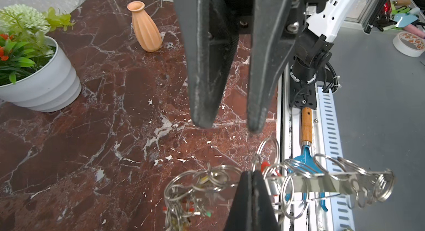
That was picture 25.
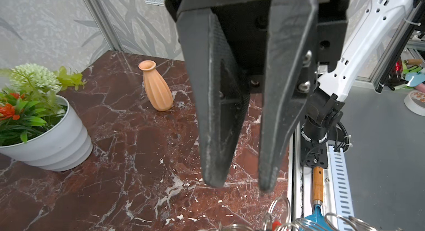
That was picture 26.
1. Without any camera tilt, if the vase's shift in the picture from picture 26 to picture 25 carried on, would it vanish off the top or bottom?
top
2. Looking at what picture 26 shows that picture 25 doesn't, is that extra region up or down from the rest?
up
